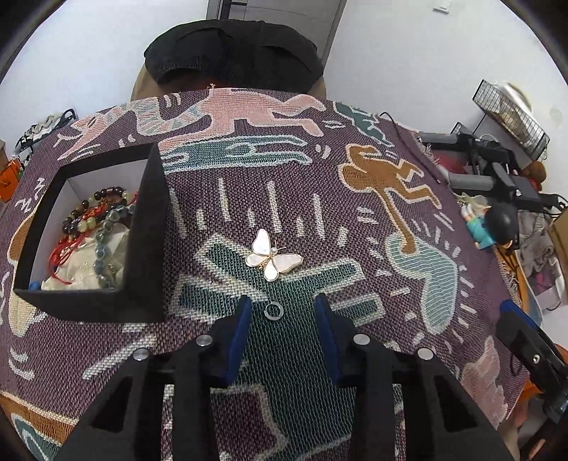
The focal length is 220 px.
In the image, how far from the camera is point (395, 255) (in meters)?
0.193

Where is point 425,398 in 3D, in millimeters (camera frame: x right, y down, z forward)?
(44, 48, 44)

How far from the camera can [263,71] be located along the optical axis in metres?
0.408

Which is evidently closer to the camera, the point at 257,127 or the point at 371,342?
the point at 371,342

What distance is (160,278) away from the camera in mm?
130

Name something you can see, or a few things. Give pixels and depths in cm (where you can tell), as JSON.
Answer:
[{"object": "black-walled jewelry box", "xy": [145, 227], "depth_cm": 10.9}, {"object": "white mother-of-pearl butterfly brooch", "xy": [272, 257], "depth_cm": 16.1}, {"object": "small pale ring", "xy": [273, 311]}, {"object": "black garment", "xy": [234, 49]}, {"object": "patterned woven cloth", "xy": [355, 198], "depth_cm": 22.5}]

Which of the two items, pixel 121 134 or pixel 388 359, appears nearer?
pixel 388 359

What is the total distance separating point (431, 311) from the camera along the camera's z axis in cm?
16.6

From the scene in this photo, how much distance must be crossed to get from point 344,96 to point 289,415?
5.047 feet

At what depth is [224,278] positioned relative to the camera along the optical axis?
15.0 centimetres

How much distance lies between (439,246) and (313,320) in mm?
188

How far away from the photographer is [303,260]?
17.1 centimetres

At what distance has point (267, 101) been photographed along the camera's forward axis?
30.8 centimetres

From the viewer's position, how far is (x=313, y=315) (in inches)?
5.83

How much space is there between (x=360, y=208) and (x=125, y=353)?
24.7 cm

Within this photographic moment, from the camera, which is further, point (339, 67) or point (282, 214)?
point (339, 67)

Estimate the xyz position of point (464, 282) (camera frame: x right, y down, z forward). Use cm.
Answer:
(22.2, 4.9, 19.6)

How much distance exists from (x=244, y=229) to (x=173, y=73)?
0.448 meters
